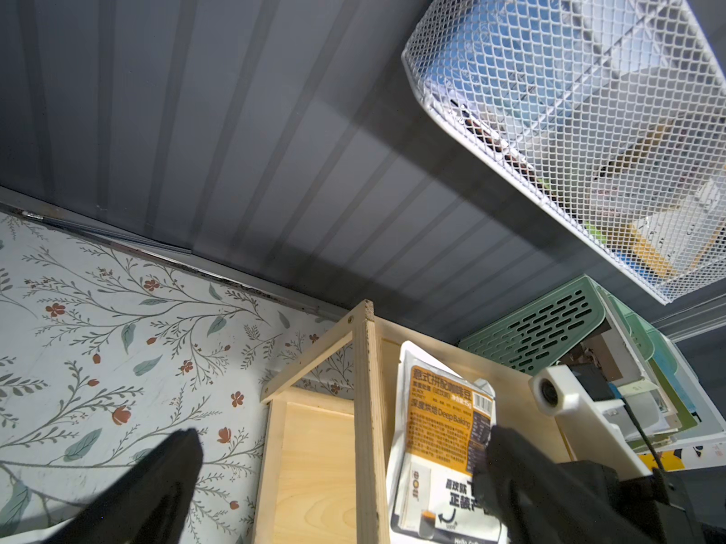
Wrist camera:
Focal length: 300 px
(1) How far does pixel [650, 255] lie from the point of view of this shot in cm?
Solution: 30.9 cm.
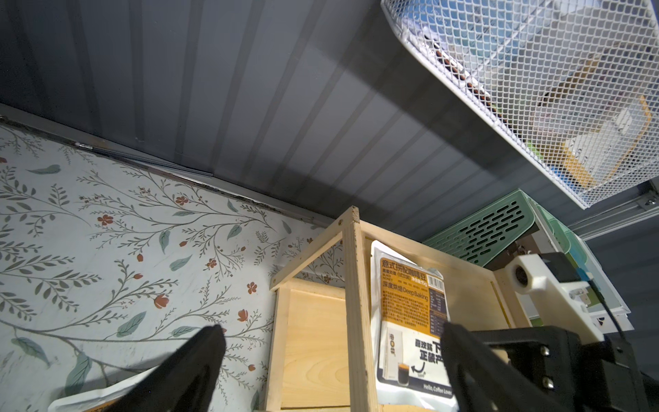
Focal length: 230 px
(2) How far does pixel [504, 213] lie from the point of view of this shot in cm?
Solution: 50.9 cm.
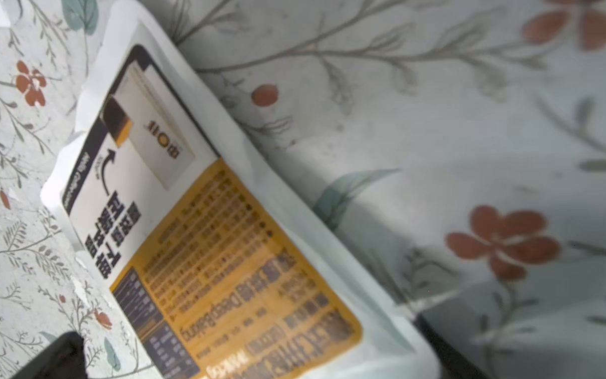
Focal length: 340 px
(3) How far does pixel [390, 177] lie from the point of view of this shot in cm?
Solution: 8.9 cm.
